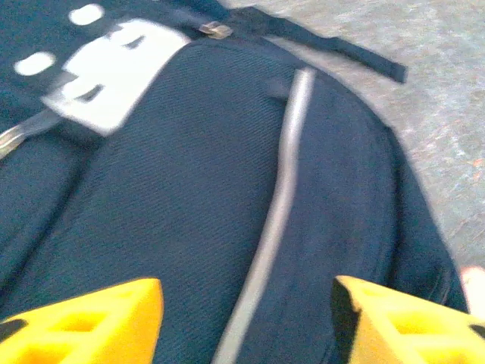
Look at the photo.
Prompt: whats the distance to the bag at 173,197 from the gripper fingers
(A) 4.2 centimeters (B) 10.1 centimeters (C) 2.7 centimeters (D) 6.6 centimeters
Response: B

